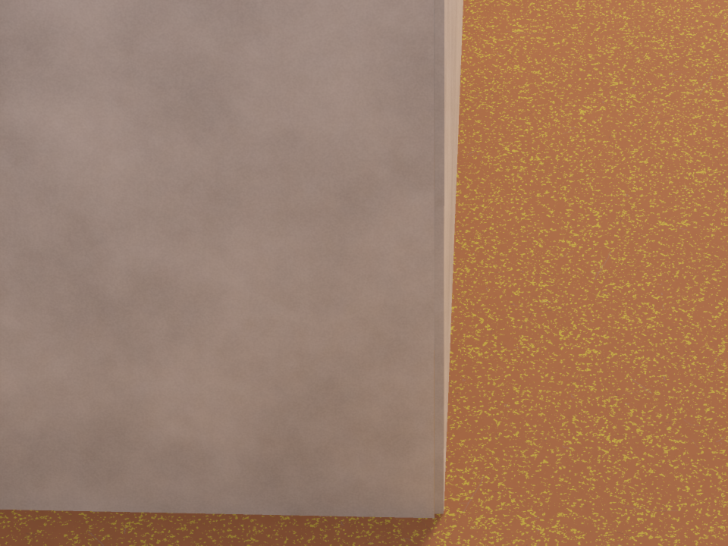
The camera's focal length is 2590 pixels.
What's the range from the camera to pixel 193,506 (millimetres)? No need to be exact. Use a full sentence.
Measured from the camera, pixel 193,506 is 987 millimeters away.

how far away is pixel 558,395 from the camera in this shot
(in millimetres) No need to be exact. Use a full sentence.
The image puts pixel 558,395 at a depth of 1045 millimeters.

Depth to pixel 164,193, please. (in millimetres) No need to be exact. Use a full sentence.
Pixel 164,193 has a depth from the camera of 905 millimeters.

